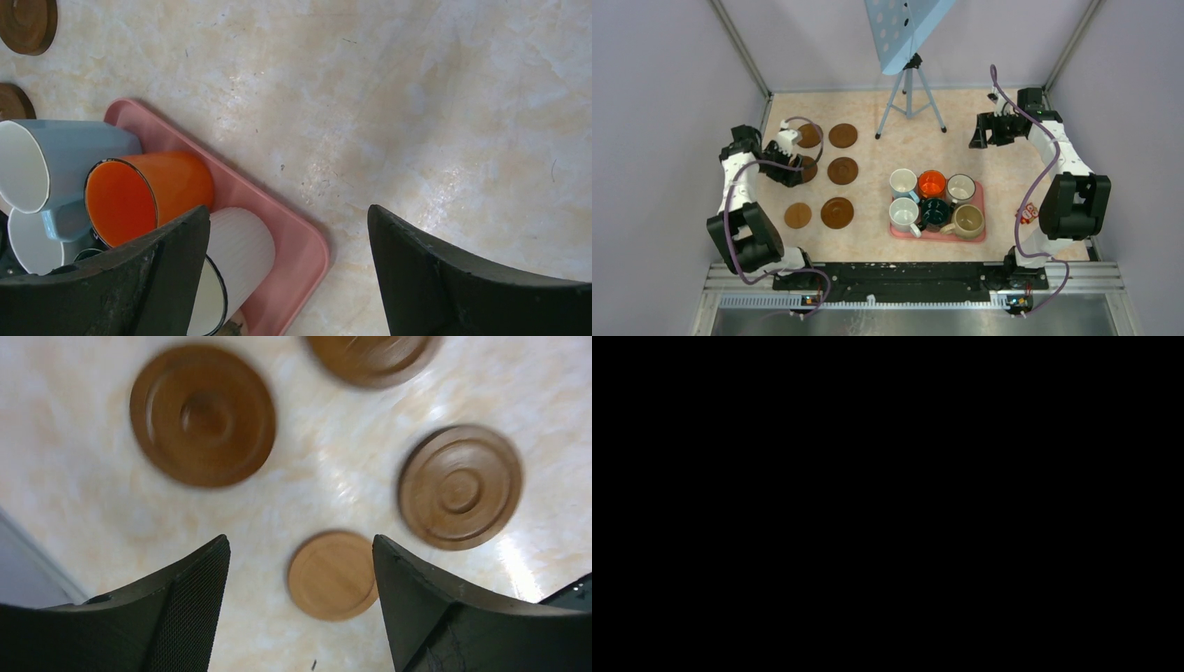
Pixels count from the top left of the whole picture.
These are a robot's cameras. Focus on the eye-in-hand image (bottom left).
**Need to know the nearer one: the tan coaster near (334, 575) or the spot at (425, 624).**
the spot at (425, 624)

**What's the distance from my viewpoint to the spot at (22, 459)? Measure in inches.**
9.2 inches

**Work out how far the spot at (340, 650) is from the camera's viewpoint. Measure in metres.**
0.302 metres

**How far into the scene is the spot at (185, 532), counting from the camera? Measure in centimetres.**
25.8 centimetres

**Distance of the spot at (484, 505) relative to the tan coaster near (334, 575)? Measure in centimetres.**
14.7 centimetres

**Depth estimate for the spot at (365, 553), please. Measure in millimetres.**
273 millimetres

